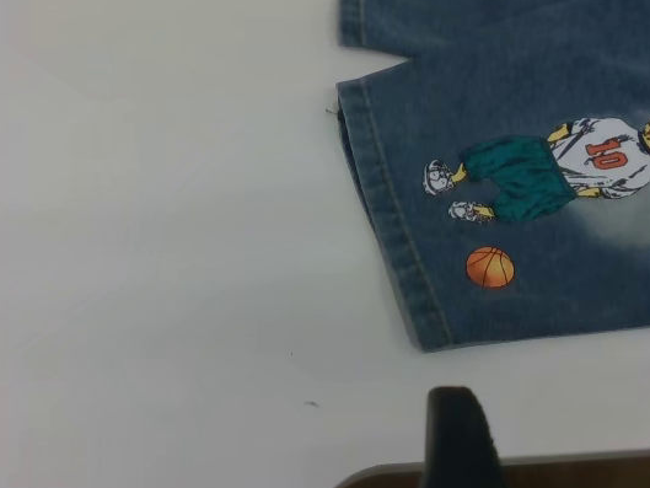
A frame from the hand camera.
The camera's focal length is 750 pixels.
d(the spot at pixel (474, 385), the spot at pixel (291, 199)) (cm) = 15.6
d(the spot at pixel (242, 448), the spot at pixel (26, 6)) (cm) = 35.6
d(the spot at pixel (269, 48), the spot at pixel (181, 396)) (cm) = 24.9
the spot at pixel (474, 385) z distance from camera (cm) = 39.3
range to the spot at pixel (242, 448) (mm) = 376
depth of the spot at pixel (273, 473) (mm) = 369
